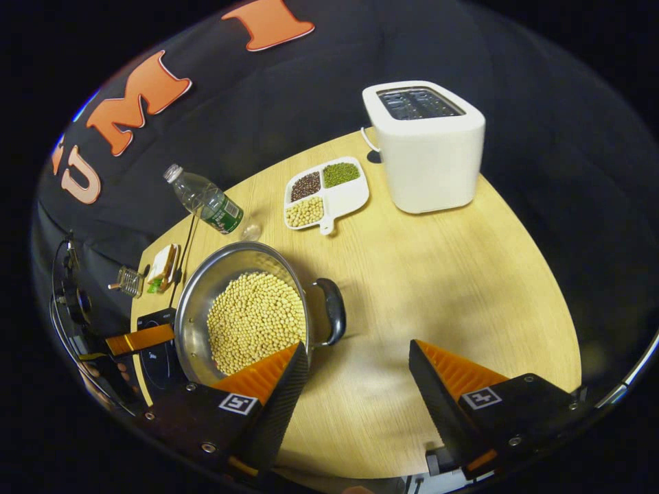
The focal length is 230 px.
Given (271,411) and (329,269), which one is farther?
(329,269)

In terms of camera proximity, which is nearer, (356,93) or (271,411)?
(271,411)

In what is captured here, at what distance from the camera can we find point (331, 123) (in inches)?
19.19

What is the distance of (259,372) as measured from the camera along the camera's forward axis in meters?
0.10

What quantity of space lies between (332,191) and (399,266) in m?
0.18

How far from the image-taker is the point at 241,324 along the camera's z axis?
305mm

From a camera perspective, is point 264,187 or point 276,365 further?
point 264,187

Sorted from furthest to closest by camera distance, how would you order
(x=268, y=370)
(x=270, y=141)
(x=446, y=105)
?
(x=270, y=141)
(x=446, y=105)
(x=268, y=370)

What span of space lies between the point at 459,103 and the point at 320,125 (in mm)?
407

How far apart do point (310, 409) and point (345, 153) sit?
0.52 m

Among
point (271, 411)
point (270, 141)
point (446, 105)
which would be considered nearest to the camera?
point (271, 411)

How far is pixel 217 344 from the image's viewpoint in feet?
0.98

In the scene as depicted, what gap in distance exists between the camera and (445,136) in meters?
0.16

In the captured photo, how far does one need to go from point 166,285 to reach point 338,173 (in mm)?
525

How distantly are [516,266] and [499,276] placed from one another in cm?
2.9

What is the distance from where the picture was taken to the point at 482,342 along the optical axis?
0.17m

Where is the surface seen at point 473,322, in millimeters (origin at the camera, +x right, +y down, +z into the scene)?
(150, 91, 184)

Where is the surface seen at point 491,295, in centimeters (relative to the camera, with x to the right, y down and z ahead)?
(17.6, 6.0, 18.9)

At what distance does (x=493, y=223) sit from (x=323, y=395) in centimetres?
32.7

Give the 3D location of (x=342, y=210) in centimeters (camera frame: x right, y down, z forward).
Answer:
(1.8, -6.1, 32.4)

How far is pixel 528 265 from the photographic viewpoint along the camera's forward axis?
7.10 inches

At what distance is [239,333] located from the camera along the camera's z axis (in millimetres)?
298

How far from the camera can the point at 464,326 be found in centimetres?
18.7
